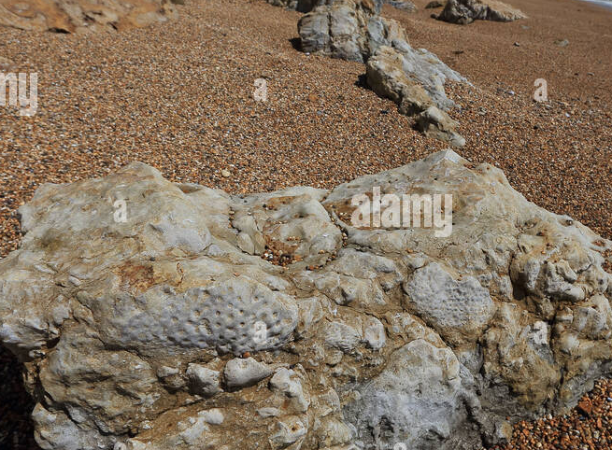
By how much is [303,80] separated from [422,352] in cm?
758

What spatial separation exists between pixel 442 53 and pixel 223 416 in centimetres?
1427

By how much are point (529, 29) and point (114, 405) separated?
25.4m

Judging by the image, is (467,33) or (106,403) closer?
(106,403)

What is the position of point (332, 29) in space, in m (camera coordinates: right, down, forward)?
(0.72, -4.45, 11.69)

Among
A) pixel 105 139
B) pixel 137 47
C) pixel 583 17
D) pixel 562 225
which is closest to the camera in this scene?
pixel 562 225

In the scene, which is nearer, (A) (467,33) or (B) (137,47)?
(B) (137,47)

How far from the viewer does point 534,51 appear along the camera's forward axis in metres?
16.9

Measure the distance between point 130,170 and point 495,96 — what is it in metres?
9.09

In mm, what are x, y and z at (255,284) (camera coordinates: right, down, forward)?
(-271, 363, 3050)

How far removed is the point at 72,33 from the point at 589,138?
10032 mm

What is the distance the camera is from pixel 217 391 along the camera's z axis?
2.92 meters

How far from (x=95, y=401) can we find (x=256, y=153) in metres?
4.82

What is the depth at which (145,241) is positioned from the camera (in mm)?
3322

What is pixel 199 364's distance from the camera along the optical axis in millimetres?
2939

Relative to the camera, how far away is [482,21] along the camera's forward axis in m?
23.0

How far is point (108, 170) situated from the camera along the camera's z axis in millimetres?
6557

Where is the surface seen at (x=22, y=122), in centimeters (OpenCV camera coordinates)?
(-351, -128, 730)

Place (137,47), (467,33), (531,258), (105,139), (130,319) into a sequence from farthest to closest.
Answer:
(467,33), (137,47), (105,139), (531,258), (130,319)

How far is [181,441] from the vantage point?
2.83m

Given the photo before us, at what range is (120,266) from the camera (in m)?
3.09

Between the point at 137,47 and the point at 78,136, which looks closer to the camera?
the point at 78,136

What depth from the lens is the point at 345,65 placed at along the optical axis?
11.1 m
